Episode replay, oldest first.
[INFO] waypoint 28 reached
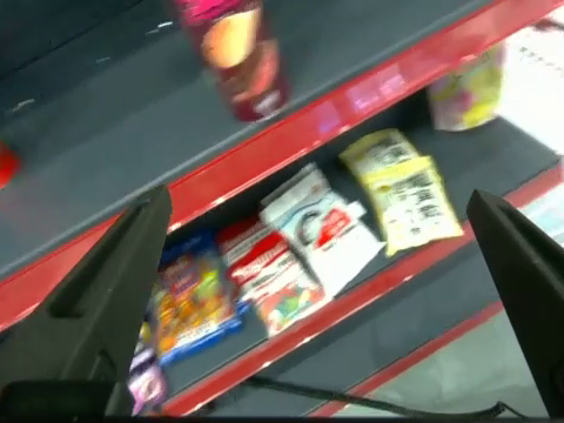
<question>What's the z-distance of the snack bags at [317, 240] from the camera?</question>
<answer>72.9 cm</answer>
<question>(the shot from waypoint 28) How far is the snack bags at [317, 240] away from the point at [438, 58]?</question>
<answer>41.2 cm</answer>
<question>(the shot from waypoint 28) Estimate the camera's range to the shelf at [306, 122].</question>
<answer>37.2 cm</answer>
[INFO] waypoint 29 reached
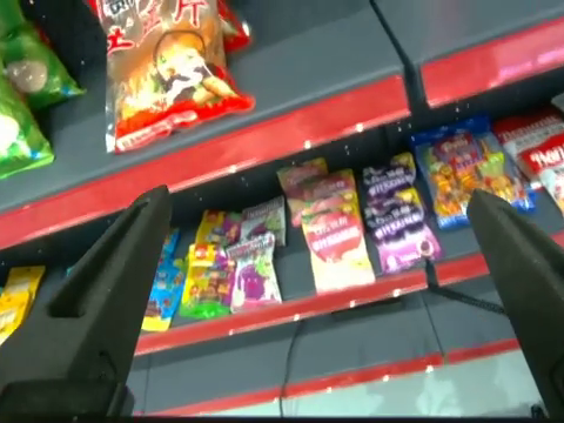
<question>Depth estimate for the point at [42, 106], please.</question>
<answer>61.0 cm</answer>
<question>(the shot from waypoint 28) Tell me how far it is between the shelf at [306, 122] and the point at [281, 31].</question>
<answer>16.0 cm</answer>
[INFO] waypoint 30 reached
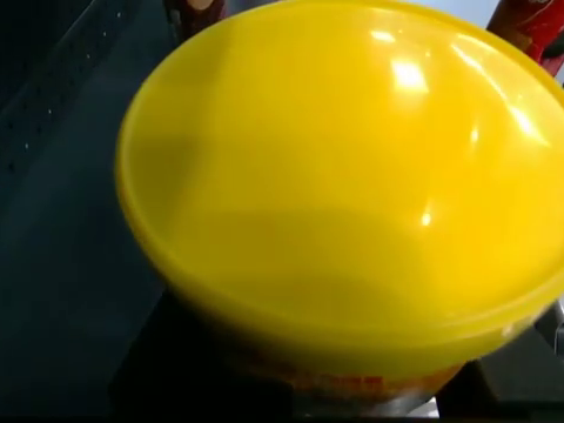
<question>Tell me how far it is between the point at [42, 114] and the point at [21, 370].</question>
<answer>24.7 cm</answer>
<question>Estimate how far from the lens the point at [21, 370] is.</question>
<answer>24.8 cm</answer>
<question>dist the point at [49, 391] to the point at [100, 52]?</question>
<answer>38.2 cm</answer>
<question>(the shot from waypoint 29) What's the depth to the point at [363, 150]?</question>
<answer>83.6 cm</answer>
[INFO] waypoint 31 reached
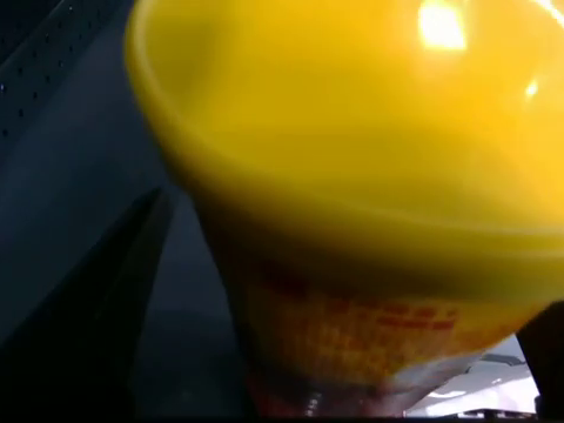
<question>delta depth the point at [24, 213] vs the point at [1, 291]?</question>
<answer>4.0 cm</answer>
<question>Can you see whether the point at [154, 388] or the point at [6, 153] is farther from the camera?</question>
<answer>the point at [6, 153]</answer>
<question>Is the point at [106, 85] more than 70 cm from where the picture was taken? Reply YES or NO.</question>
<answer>NO</answer>
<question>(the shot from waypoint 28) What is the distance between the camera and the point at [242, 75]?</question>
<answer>33.5 cm</answer>
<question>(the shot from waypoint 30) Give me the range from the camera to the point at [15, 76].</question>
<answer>35.5 cm</answer>
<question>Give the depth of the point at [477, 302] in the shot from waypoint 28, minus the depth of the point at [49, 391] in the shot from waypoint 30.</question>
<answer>73.9 cm</answer>
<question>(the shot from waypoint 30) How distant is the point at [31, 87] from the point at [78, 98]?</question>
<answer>6.0 cm</answer>
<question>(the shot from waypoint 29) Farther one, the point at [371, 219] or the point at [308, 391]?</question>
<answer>the point at [308, 391]</answer>
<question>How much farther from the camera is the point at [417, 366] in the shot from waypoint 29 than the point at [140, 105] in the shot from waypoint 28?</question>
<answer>48.5 cm</answer>
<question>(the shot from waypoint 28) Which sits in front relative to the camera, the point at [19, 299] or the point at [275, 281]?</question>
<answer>the point at [19, 299]</answer>
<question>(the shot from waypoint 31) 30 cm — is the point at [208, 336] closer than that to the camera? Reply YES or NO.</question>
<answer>YES</answer>
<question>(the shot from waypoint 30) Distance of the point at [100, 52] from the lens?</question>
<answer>46.9 cm</answer>
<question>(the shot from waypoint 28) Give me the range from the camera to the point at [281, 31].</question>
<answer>46.5 cm</answer>
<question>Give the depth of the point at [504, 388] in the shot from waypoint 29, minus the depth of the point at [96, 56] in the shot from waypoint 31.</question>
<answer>48.6 cm</answer>
